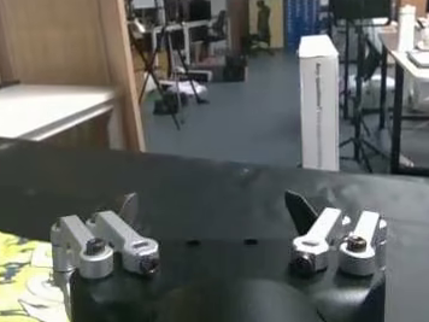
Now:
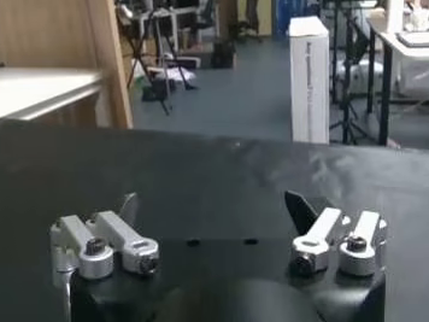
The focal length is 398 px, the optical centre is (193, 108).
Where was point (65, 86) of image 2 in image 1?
[79, 104]
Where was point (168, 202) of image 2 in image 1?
[177, 230]
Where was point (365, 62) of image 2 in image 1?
[377, 77]
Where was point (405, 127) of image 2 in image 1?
[418, 143]
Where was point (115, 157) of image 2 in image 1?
[126, 182]
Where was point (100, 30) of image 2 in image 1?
[113, 48]
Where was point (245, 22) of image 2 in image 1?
[256, 35]
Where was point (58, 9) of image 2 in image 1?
[73, 27]
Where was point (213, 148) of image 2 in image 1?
[222, 174]
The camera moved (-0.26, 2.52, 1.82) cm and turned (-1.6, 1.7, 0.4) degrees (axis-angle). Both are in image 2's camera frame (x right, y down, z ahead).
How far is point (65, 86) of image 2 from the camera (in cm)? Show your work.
Match in image 1: (79, 104)
Lens distortion: small
With the camera's turn undone = (79, 104) rotated by (1.6, -1.7, -0.4) degrees = (66, 94)
Disparity in y = 94 - 86 = 8 px, too small to triangulate
Depth ~ 126.2 cm
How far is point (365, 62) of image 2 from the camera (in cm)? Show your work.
Match in image 1: (377, 77)
Lens distortion: small
With the camera's turn undone = (377, 77) rotated by (1.6, -1.7, -0.4) degrees = (363, 65)
Disparity in y = 65 - 62 = 3 px, too small to triangulate
Depth ~ 382.0 cm
